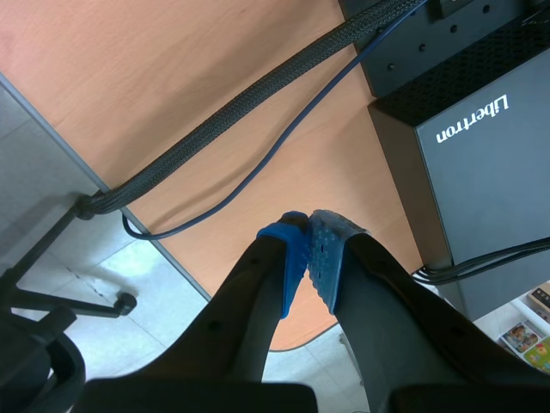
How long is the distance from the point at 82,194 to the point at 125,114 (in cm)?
96.6

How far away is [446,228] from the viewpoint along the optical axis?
296 mm

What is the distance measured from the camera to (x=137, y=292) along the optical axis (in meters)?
1.282

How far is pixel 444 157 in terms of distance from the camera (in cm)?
25.9

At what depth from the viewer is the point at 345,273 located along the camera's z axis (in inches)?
3.97

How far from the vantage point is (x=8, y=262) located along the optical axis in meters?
1.135

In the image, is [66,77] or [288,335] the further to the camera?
[288,335]

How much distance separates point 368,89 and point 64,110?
0.250m

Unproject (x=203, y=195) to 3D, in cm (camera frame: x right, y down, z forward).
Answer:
(-6.9, -1.6, 31.1)

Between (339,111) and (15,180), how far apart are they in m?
1.117

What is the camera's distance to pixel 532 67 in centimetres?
24.0

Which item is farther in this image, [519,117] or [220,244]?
[220,244]

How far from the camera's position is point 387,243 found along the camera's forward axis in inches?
15.38

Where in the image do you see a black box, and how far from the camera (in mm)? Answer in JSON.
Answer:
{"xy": [481, 172], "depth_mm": 273}

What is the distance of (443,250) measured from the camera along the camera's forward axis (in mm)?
323

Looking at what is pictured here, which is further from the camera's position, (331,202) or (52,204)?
(52,204)

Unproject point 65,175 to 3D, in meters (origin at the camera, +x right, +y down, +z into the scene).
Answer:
(-0.664, -0.120, 1.047)

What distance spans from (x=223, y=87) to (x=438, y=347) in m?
0.257
